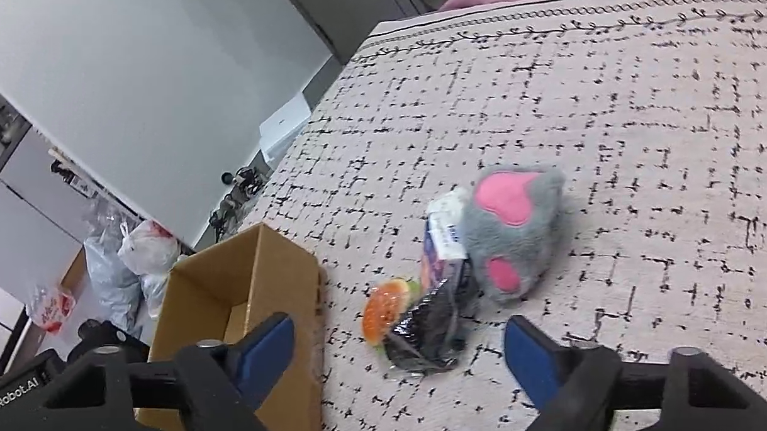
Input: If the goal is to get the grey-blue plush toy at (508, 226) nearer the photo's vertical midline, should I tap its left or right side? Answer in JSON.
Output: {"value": "right"}
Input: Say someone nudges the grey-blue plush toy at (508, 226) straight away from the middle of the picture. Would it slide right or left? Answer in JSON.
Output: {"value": "right"}
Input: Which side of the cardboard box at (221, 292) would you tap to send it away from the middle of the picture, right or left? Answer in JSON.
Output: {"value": "right"}
